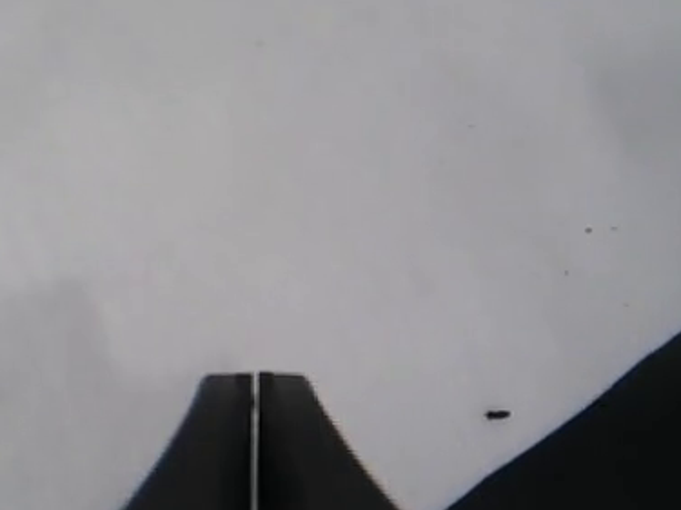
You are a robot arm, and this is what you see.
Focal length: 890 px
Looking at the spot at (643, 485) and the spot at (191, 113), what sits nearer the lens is the spot at (191, 113).
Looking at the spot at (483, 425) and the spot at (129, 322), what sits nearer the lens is the spot at (129, 322).
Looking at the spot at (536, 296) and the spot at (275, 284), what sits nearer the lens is the spot at (275, 284).
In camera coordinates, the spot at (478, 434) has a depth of 10.1 in.
